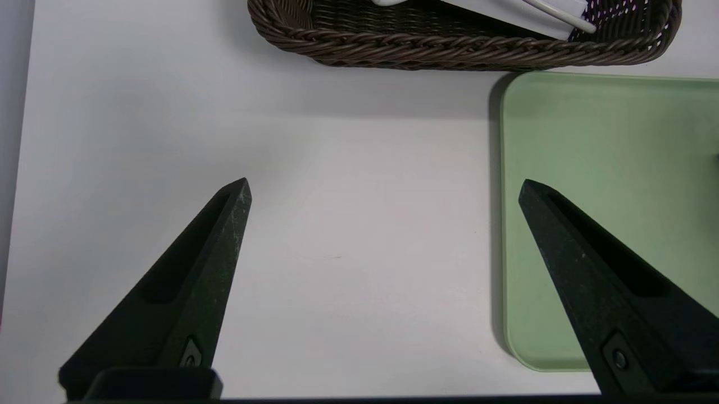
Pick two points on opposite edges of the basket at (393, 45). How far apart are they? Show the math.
Actual span ≈ 28.0 cm
Edge pixels: (262, 35), (674, 35)
Span in the image = 674 - 262 = 412 px
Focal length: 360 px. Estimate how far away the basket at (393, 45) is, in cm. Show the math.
Distance from the camera = focal length × actual span / span in the image = 360 × 28.0 / 412 = 24.5 cm
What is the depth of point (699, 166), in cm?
34.4
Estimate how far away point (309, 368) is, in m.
0.308
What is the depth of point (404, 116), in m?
0.336
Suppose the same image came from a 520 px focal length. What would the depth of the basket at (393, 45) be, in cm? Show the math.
Distance from the camera = focal length × actual span / span in the image = 520 × 28.0 / 412 = 35.3 cm
